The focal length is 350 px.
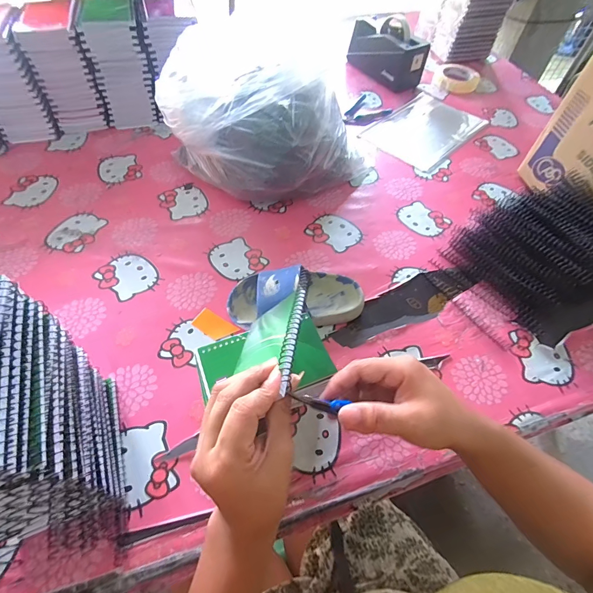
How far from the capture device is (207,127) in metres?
0.491

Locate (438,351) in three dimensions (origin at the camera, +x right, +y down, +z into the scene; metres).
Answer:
(0.183, 0.071, 0.448)

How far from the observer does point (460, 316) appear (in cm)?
47.7

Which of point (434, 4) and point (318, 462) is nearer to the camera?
point (318, 462)

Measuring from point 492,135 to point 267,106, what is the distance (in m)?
0.540

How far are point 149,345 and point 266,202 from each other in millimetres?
305

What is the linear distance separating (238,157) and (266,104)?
82mm

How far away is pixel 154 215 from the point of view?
569mm

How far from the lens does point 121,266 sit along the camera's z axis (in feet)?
1.670

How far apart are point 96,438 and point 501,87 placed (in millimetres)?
1134

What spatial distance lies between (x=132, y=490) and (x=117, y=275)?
0.285 metres

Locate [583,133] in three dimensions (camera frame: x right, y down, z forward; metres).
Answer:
(0.441, -0.251, 0.536)

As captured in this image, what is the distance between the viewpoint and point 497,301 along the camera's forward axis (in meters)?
0.491

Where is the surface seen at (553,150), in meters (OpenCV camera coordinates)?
(0.432, -0.246, 0.585)

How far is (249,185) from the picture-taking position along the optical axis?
1.771ft

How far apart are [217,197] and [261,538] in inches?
19.81

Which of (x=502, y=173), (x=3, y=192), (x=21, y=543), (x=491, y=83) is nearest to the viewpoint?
(x=21, y=543)

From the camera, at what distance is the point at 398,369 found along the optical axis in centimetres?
27.7

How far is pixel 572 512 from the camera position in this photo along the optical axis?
0.903 feet

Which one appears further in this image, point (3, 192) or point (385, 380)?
point (3, 192)

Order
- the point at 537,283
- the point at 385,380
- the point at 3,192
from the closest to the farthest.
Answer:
the point at 385,380
the point at 537,283
the point at 3,192

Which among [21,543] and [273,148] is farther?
[273,148]

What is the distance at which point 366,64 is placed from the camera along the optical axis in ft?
2.832
